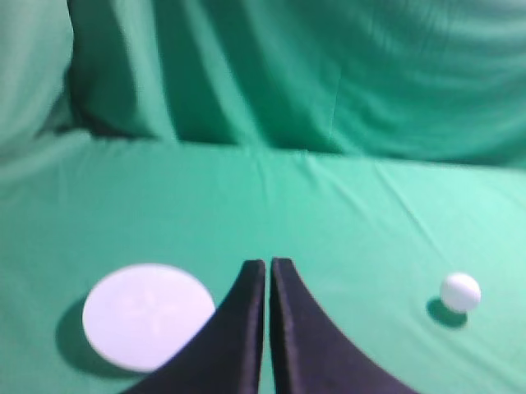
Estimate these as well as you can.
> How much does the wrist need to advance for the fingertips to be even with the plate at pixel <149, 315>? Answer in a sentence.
Along where the gripper points, the separation between its tips and the plate at pixel <149, 315> is 0.20 metres.
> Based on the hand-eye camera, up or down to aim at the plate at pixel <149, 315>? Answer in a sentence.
In the wrist camera image, pointing straight at the plate at pixel <149, 315> requires the gripper to move down.
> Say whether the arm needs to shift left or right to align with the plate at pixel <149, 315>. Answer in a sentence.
Relative to my fingers, the plate at pixel <149, 315> is on my left.
